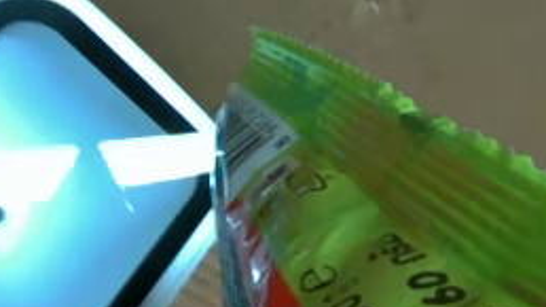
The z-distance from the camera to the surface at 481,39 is 23.5 cm.
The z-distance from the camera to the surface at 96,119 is 18.7 cm.
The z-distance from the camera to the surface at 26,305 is 16.8 cm.
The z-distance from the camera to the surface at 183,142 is 19.7 cm.
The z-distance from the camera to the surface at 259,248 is 9.5 cm.
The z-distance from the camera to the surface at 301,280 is 8.3 cm.
